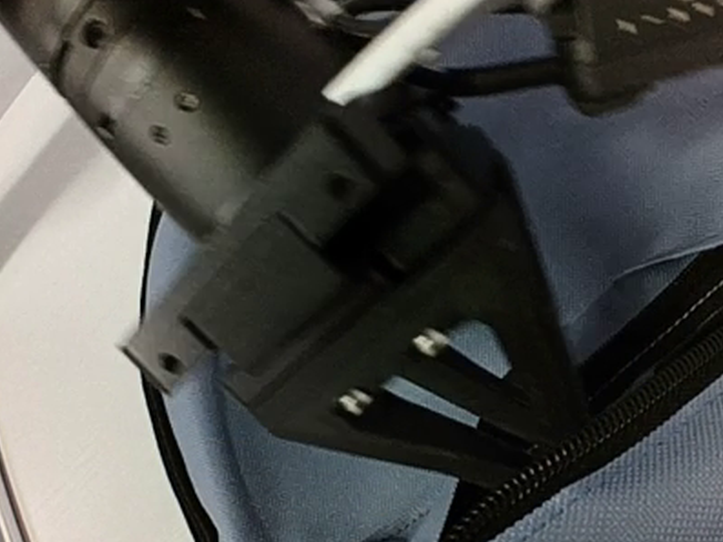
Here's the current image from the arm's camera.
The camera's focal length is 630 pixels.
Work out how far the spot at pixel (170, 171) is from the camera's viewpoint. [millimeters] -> Approx. 124mm.
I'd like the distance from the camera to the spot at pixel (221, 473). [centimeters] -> Approx. 21.4cm.
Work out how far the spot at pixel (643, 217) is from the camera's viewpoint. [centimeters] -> Approx. 19.3cm.
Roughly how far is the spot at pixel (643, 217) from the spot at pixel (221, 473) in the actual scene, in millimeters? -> Approx. 172mm.
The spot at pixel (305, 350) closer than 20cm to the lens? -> Yes.
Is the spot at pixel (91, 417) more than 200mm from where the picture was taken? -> Yes.
